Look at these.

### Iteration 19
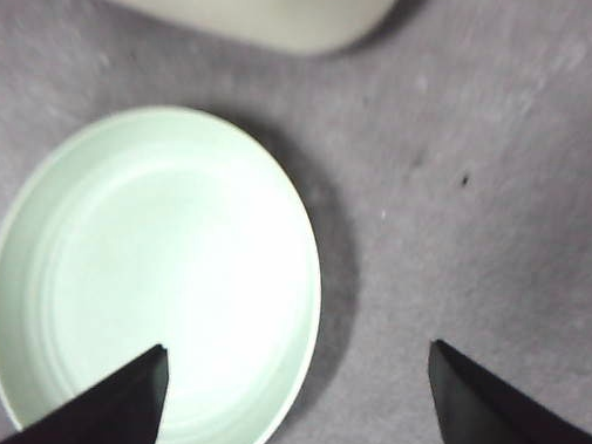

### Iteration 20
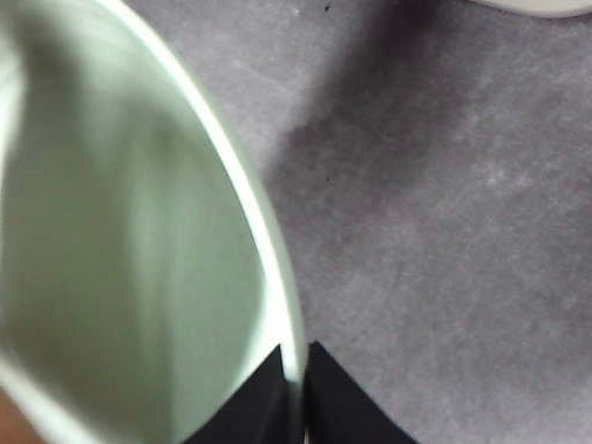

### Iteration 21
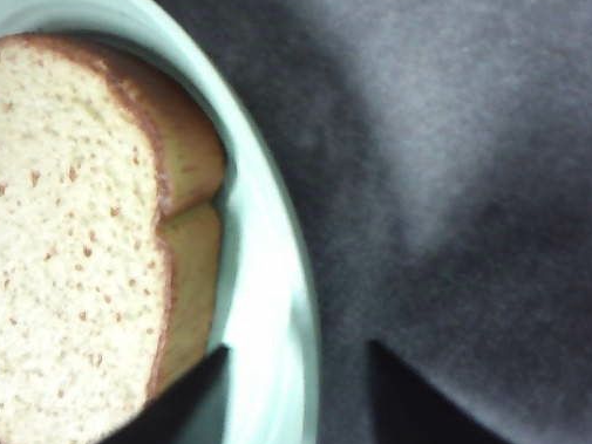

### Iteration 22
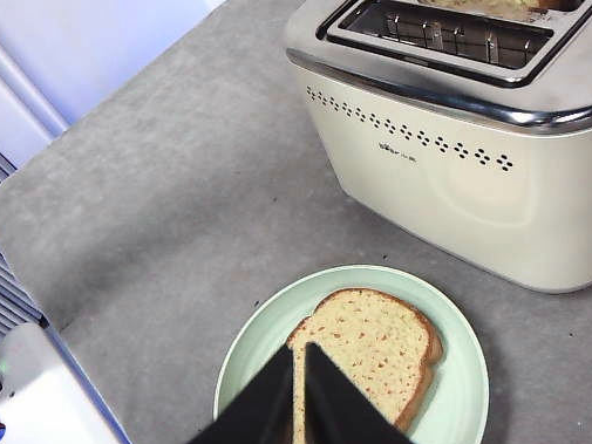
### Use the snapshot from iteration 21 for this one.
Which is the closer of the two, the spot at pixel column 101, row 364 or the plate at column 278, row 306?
plate at column 278, row 306

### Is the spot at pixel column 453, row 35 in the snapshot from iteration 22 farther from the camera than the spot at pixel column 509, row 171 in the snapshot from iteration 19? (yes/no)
yes

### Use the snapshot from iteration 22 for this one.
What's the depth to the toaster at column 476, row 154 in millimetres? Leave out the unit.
300

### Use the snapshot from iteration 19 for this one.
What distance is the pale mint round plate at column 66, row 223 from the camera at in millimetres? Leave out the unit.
309

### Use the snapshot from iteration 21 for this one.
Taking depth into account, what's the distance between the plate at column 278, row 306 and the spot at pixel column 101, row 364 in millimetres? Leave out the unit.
60

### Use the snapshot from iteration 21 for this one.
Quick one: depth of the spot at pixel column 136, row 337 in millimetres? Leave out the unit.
143

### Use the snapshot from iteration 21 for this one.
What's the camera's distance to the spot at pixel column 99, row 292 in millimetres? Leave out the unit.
149

